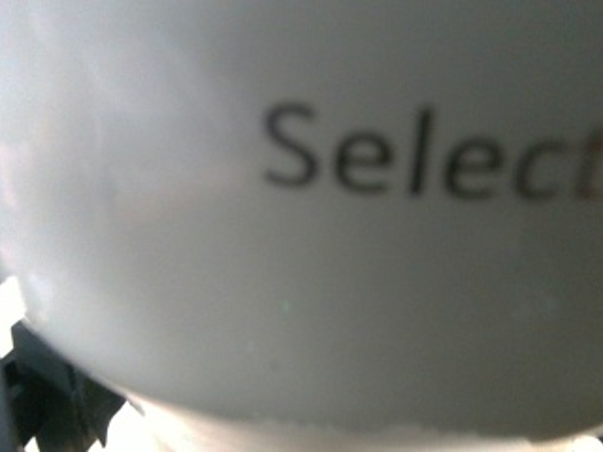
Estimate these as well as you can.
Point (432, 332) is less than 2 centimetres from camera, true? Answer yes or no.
No.
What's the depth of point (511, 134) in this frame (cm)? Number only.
4.1
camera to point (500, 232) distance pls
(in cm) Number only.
4.4
